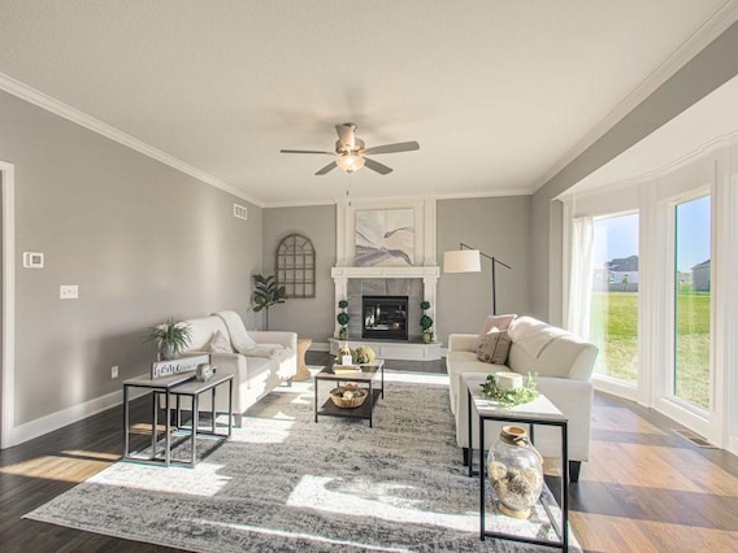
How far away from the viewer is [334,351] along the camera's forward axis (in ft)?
20.6

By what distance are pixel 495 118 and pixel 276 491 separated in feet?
11.3

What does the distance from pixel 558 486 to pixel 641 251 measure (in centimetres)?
293

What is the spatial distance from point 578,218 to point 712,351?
207 centimetres

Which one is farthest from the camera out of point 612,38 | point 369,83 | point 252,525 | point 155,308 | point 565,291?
point 565,291

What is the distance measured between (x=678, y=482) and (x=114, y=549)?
10.6ft

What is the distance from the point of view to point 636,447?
2.86 meters

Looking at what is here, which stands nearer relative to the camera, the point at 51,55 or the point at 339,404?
the point at 51,55

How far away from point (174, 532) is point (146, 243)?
10.2 feet

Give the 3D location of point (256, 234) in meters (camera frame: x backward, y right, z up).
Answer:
(-6.60, -2.06, 0.77)

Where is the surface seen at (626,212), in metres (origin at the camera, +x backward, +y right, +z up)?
(-4.22, 2.94, 0.73)

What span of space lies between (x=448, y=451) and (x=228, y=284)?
167 inches

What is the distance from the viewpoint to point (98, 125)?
335 centimetres

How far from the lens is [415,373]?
5009 mm

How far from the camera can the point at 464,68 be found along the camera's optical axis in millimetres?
2550

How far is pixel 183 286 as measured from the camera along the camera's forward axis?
15.1 ft

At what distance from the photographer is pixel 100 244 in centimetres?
342

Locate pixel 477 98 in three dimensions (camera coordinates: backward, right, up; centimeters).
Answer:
(-297, 88, 145)

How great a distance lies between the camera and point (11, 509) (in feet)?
6.43

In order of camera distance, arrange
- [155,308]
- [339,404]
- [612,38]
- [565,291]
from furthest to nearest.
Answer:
[565,291] > [155,308] > [339,404] > [612,38]

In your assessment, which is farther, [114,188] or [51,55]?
[114,188]

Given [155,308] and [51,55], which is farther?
[155,308]

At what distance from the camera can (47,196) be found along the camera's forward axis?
9.65 feet
